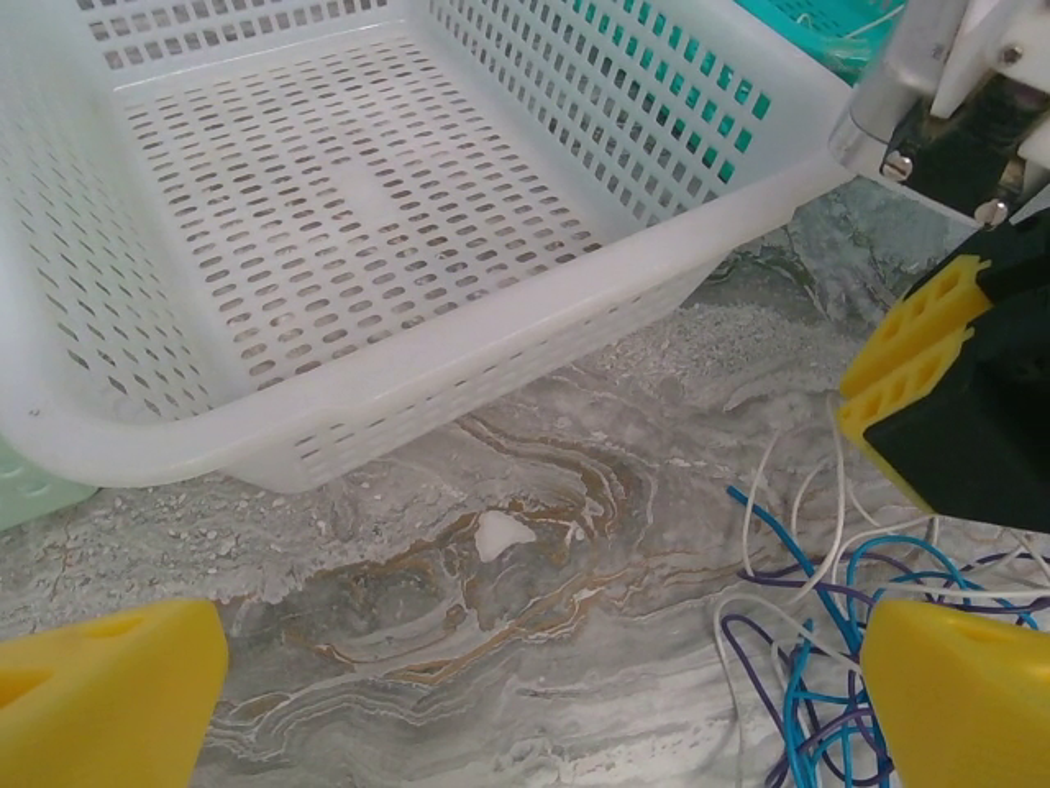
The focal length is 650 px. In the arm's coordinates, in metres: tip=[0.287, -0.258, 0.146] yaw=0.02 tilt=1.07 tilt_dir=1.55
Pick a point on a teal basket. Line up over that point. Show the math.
Teal basket: at (844, 41)
Going straight down, the gripper lands at: (508, 749)
Gap right in the picture ~ 0.113 m
Gap up in the picture ~ 0.219 m
Picture right, in the arm's axes = (cos(yaw), sin(yaw)) = (cos(0.02), sin(0.02)) = (1.000, 0.020)
Picture up, in the arm's axes = (-sin(yaw), cos(yaw)) = (-0.020, 1.000)
Move = gap right * picture right + gap up * picture up = 0.113 * (1.000, 0.020) + 0.219 * (-0.020, 1.000) = (0.109, 0.221) m
New position = tip + move = (0.287, -0.258) + (0.109, 0.221) = (0.396, -0.037) m
Length of the move = sqrt(0.109**2 + 0.221**2) = 0.246 m
Lined up to begin with (within 0.02 m)? 0.246 >= 0.02, so no
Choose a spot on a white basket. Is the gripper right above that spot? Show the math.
White basket: at (253, 189)
Going straight down, the gripper lands at: (508, 749)
Gap right in the picture ~ -0.135 m
Gap up in the picture ~ 0.242 m
Picture right, in the arm's axes = (cos(yaw), sin(yaw)) = (cos(0.02), sin(0.02)) = (1.000, 0.020)
Picture up, in the arm's axes = (-sin(yaw), cos(yaw)) = (-0.020, 1.000)
Move = gap right * picture right + gap up * picture up = -0.135 * (1.000, 0.020) + 0.242 * (-0.020, 1.000) = (-0.140, 0.239) m
New position = tip + move = (0.287, -0.258) + (-0.140, 0.239) = (0.147, -0.019) m
Length of the move = sqrt((-0.140)**2 + 0.239**2) = 0.277 m
Lined up (within 0.02 m)? 0.277 >= 0.02, so no
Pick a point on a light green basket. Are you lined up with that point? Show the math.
Light green basket: at (30, 493)
Going straight down, the gripper lands at: (508, 749)
Gap right in the picture ~ -0.160 m
Gap up in the picture ~ 0.068 m
Picture right, in the arm's axes = (cos(yaw), sin(yaw)) = (cos(0.02), sin(0.02)) = (1.000, 0.020)
Picture up, in the arm's axes = (-sin(yaw), cos(yaw)) = (-0.020, 1.000)
Move = gap right * picture right + gap up * picture up = -0.160 * (1.000, 0.020) + 0.068 * (-0.020, 1.000) = (-0.161, 0.065) m
New position = tip + move = (0.287, -0.258) + (-0.161, 0.065) = (0.126, -0.193) m
Length of the move = sqrt((-0.161)**2 + 0.065**2) = 0.174 m
Lined up (within 0.02 m)? 0.174 >= 0.02, so no
